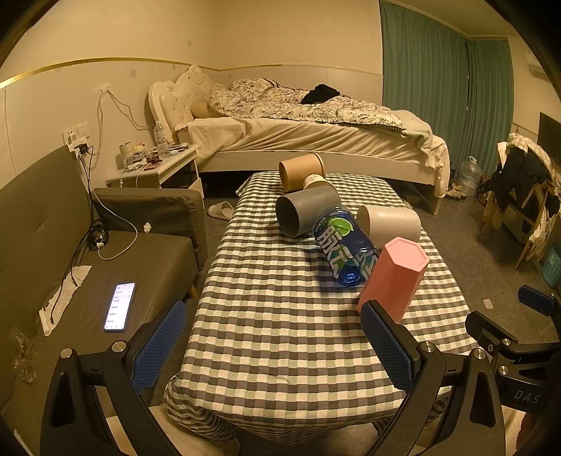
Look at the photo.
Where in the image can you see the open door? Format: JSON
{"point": null}

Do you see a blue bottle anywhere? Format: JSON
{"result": true}

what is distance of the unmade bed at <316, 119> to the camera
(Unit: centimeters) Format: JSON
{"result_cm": 118.1}

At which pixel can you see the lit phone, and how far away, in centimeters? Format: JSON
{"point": [119, 307], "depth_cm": 45.5}

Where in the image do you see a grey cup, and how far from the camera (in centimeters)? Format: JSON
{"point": [305, 214], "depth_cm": 32.7}

